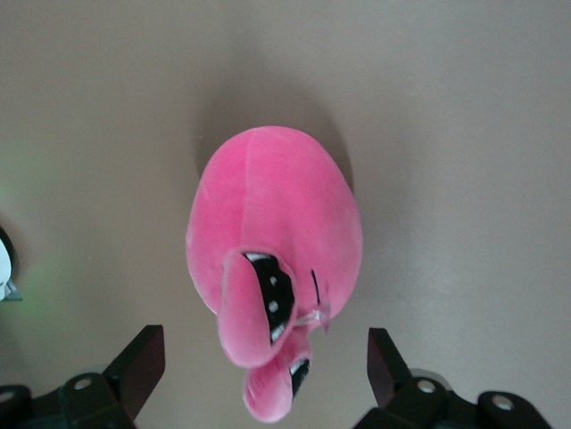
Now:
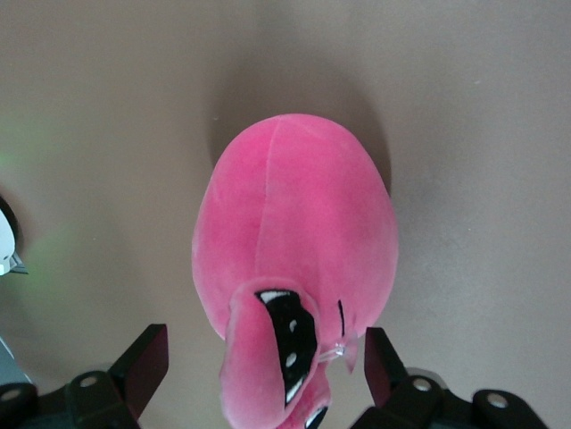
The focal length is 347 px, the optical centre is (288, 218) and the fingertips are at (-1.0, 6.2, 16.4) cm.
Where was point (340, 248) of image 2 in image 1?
[309, 226]
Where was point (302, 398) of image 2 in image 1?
[286, 346]
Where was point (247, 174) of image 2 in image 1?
[231, 173]
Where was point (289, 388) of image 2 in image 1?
[273, 328]
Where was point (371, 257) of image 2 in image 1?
[337, 235]
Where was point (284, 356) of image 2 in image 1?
[267, 301]
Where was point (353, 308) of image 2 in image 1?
[325, 278]
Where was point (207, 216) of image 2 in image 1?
[199, 211]
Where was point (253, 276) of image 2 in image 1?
[240, 245]
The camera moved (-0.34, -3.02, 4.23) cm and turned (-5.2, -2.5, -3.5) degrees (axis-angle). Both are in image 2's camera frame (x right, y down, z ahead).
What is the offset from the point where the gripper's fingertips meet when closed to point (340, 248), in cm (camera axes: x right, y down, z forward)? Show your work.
Match in image 1: (309, 226)
Lens distortion: small
Corrected for the turn = (309, 226) rotated by (5.2, 2.5, 3.5) degrees = (325, 196)
Parallax in y = 196 − 248 = -52 px
Pixels from centre = 196 − 218 = -22 px
Depth = (focal length × move down − pixels from centre × move ahead) / parallax = (347 × (-3.02) − (-22) × 4.23) / (-52) = (-1047.94 − (-93.06)) / (-52) = -954.88 / (-52) = 18.4 cm
Right of the camera = (x − centre x) × depth / focal length = (340 − 288) × 18.4 / 347 = 2.8 cm
Down from the camera = (y − centre y) × depth / focal length = (248 − 218) × 18.4 / 347 = 1.6 cm
From the fingertips = (right, down, depth) − fingertips = (2.8, 1.6, 18.4) − (-1.0, 6.2, 16.4) = (3.8, -4.6, 2.0) cm
Would closing now pinch that exact spot? no
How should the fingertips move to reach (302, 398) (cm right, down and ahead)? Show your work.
Match in image 1: (286, 346)
Lens distortion: small
Corrected for the turn = (286, 346) rotated by (5.2, 2.5, 3.5) degrees = (294, 311)
Parallax in y = 311 − 398 = -87 px
Pixels from centre = 311 − 218 = 93 px
Depth = (focal length × move down − pixels from centre × move ahead) / parallax = (347 × (-3.02) − 93 × 4.23) / (-87) = (-1047.94 − 393.39) / (-87) = -1441.33 / (-87) = 16.6 cm
Right of the camera = (x − centre x) × depth / focal length = (302 − 288) × 16.6 / 347 = 0.7 cm
Down from the camera = (y − centre y) × depth / focal length = (398 − 218) × 16.6 / 347 = 8.6 cm
From the fingertips = (right, down, depth) − fingertips = (0.7, 8.6, 16.6) − (-1.0, 6.2, 16.4) = (1.7, 2.4, 0.2) cm
Would closing now pinch that exact spot? no
